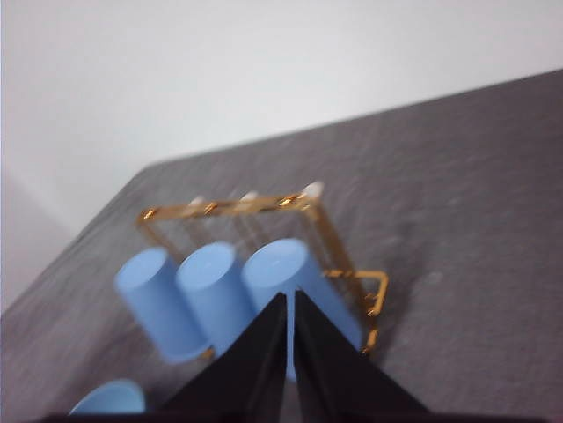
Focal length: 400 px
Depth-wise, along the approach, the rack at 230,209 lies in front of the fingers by 24 centimeters.
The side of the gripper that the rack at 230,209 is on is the left.
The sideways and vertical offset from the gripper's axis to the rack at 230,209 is 5 centimeters left and 6 centimeters down.
